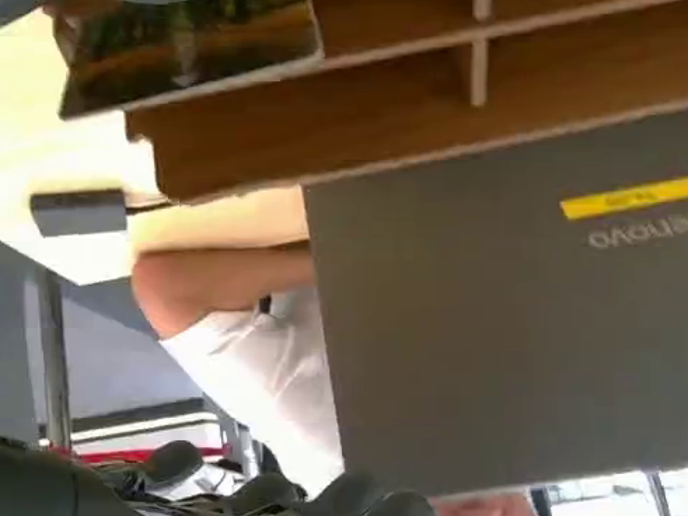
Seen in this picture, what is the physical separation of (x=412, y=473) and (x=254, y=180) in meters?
0.169

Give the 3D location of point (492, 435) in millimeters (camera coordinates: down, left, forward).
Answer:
(82, -67, 284)

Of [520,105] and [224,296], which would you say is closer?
[520,105]

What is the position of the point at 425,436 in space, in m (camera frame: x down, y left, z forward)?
(0.084, -0.037, 0.288)

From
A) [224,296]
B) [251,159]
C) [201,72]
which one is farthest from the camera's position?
[224,296]

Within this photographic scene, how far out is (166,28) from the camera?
0.438ft

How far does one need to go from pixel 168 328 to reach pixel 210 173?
45.0 cm

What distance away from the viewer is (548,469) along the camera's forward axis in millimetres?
273

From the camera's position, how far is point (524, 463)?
0.276 metres

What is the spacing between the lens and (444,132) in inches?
7.17

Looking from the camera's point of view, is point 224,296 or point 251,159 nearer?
point 251,159

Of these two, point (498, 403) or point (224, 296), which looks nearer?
point (498, 403)

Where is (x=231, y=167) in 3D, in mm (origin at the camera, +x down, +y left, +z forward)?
(-27, 34, 179)

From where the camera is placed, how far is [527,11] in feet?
0.533

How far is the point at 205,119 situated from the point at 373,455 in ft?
0.585

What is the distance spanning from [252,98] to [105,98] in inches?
2.94

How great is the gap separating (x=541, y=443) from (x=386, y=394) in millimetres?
73

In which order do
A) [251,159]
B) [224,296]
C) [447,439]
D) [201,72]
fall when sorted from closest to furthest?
[201,72] < [251,159] < [447,439] < [224,296]

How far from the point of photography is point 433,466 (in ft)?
0.918

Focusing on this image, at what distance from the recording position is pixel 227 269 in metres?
0.614

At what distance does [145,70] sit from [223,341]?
510mm

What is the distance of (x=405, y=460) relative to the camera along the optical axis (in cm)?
28.3

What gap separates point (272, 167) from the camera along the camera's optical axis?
0.587 feet
